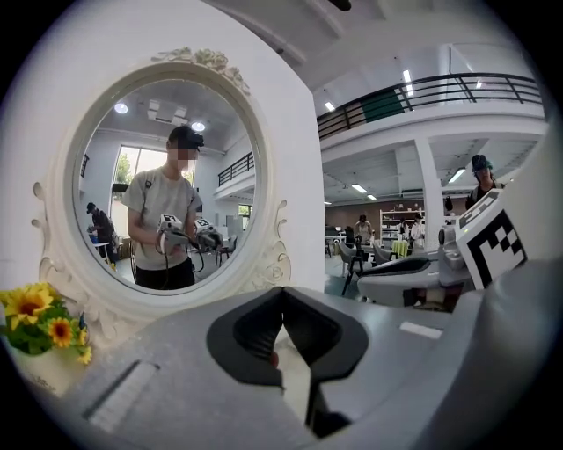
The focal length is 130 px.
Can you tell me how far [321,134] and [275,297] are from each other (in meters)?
3.383

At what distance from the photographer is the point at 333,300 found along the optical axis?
0.256 ft

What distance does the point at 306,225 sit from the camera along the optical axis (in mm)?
525

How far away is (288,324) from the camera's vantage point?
9.3 centimetres

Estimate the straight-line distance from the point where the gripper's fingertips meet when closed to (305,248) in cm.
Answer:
42.0

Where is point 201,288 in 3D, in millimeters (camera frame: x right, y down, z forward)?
(-167, 140, 241)

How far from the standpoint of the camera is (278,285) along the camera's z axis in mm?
378

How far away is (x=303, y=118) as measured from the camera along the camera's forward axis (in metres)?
0.559

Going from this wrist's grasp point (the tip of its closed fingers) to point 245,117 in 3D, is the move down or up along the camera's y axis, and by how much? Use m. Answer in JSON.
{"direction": "up", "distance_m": 0.358}

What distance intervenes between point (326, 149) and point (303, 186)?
2501 mm

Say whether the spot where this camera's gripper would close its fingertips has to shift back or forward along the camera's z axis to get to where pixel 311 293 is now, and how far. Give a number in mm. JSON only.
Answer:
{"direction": "back", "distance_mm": 21}

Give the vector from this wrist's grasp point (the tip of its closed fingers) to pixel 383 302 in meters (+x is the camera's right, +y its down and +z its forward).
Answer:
(0.106, 0.035, 0.001)

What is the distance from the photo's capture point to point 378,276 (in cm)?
12.8

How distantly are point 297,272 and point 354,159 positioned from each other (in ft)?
8.934

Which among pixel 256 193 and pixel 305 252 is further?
pixel 305 252

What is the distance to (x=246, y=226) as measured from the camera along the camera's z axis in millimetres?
341

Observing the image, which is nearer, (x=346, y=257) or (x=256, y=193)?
(x=256, y=193)

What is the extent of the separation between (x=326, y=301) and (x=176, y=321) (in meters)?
0.089

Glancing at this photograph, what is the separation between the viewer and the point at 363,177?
3.394 m

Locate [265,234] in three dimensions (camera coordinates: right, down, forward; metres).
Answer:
(-0.038, 0.029, 0.341)

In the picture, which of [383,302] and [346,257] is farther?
[346,257]

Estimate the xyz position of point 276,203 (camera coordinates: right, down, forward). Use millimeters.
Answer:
(-10, -56, 376)

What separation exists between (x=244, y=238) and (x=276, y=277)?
0.465 ft

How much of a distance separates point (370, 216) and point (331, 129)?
12.180 feet

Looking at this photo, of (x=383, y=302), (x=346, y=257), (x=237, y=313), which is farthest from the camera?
(x=346, y=257)

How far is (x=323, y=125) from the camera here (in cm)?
255.6

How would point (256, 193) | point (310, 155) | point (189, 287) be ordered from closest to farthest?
point (189, 287) → point (256, 193) → point (310, 155)
